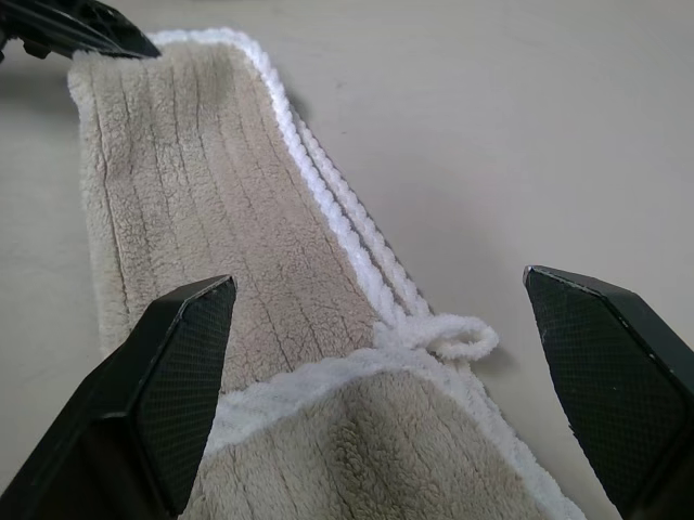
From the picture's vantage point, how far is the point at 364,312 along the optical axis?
163 millimetres

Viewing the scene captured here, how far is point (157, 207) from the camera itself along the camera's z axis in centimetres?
19.5

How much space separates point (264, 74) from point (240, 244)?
121mm

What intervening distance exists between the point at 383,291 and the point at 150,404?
0.119 metres

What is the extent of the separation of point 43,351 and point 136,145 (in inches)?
4.10

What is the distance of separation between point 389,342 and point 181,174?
0.130 meters

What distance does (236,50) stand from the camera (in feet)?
0.796

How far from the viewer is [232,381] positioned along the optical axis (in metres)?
0.147

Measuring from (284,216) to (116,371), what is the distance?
139 millimetres

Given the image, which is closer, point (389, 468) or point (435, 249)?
point (389, 468)

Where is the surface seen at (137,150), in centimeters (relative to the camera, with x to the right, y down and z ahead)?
(-10.1, -5.3, 20.8)

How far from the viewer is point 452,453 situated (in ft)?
0.431

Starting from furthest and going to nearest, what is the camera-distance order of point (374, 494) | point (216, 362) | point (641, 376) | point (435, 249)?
point (435, 249)
point (374, 494)
point (216, 362)
point (641, 376)

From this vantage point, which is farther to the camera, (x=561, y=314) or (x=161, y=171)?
(x=161, y=171)

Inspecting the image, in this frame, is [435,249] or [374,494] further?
[435,249]

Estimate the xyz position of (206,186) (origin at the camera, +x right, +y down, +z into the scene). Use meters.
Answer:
(-0.065, -0.034, 0.204)

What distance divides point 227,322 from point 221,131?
0.521 feet

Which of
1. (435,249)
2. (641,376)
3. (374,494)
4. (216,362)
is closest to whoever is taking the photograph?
(641,376)

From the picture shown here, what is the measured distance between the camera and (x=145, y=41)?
21.7cm

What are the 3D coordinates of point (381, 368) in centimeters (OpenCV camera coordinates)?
(1.3, 3.8, 14.7)

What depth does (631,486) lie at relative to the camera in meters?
0.065

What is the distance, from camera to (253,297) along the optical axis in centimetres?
16.7

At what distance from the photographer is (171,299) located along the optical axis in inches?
3.05
